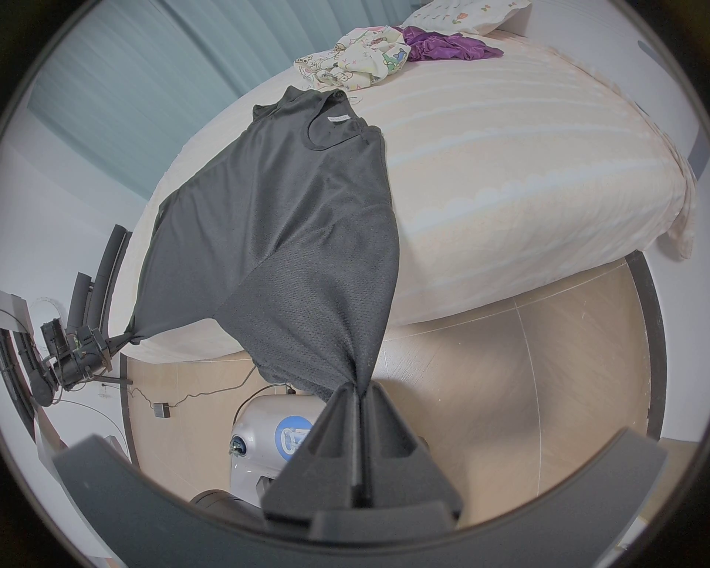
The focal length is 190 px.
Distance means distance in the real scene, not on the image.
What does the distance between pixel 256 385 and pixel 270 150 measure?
731mm

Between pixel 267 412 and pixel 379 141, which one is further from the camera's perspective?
pixel 267 412

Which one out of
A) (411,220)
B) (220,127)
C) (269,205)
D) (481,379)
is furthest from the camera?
(220,127)

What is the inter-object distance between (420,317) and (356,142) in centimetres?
23.7

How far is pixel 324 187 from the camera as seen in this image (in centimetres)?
17.3

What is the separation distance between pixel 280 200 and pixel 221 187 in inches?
7.32

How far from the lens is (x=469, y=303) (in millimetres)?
240

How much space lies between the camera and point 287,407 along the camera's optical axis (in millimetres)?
322

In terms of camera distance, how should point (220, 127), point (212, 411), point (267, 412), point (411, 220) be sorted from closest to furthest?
1. point (411, 220)
2. point (267, 412)
3. point (220, 127)
4. point (212, 411)

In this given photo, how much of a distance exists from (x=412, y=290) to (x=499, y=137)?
0.644 ft

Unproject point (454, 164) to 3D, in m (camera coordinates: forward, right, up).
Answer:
(0.149, 0.094, 0.112)

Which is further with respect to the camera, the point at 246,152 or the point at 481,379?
the point at 481,379

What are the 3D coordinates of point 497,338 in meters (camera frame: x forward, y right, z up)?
(0.434, 0.386, -0.146)

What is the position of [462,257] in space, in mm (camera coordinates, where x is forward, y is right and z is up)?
(161, 99, 25)

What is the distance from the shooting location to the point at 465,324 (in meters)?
0.47

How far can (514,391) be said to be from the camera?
372mm

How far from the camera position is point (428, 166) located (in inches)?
6.18

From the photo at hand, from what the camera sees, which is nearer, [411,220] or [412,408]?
[411,220]

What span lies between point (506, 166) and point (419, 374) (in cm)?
49.6

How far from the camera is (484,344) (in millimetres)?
441

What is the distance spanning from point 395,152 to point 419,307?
0.18 m

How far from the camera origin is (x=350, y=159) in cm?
17.9

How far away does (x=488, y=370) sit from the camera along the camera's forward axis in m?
0.42
